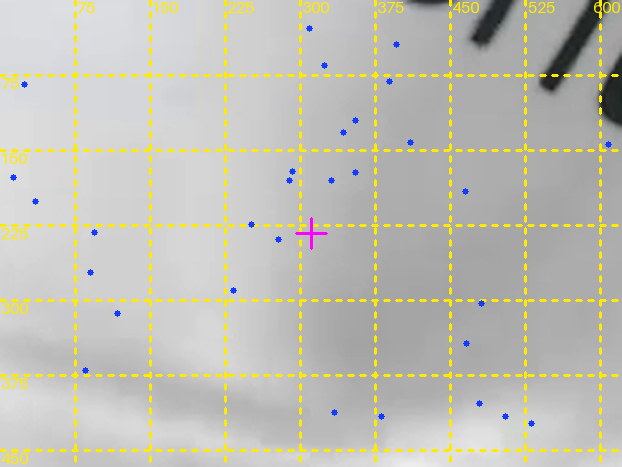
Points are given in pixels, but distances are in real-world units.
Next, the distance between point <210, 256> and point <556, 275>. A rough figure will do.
2 in

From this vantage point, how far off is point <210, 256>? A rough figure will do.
6 in

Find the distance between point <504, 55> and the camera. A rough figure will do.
5 in

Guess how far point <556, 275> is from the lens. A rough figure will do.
5 in

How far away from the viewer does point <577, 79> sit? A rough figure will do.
5 in

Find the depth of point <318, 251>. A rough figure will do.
5 in

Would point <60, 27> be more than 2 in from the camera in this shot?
Yes

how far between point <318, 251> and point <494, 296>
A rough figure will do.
1 in

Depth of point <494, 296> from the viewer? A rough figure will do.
5 in

